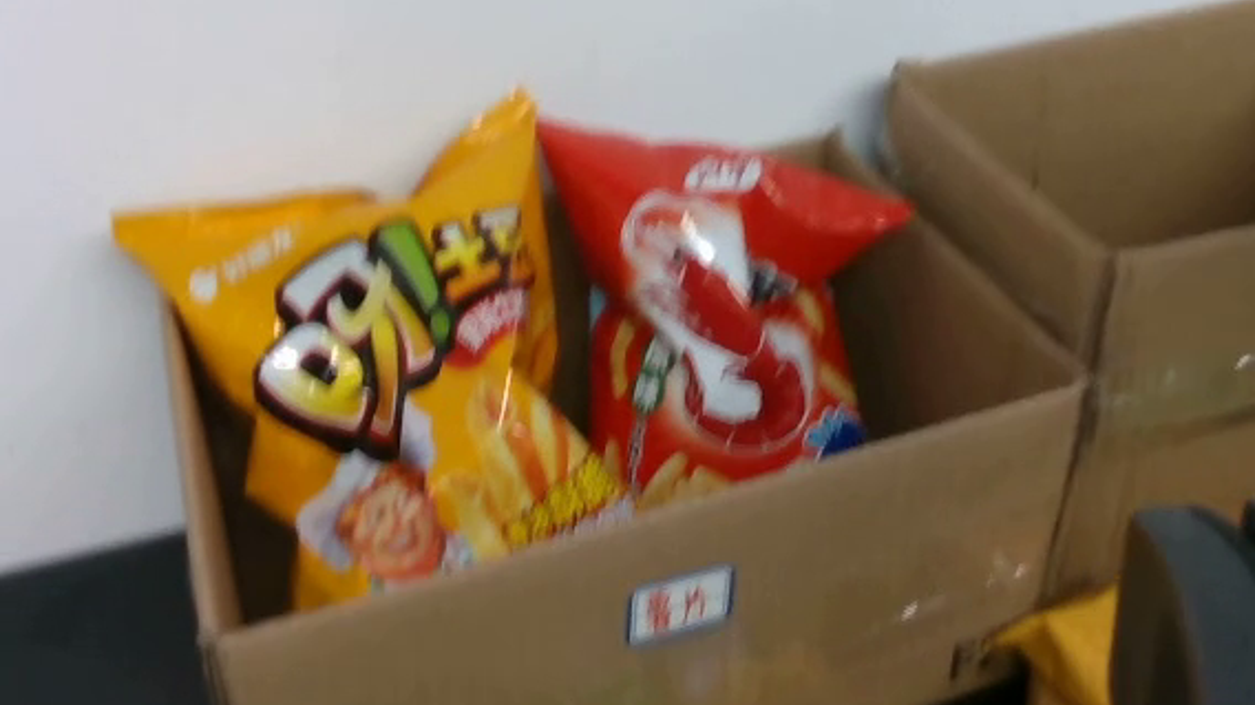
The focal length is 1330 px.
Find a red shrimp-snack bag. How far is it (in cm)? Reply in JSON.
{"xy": [714, 244], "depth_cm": 55.0}
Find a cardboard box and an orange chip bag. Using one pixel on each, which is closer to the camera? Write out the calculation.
Cardboard box: pixel (1180, 186), depth ≈ 75.8 cm
Orange chip bag: pixel (361, 321), depth ≈ 50.9 cm
Comparison: 50.9 < 75.8
Closer to the camera: orange chip bag
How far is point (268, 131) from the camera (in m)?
0.553
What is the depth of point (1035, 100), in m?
0.680
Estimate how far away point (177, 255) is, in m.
0.514
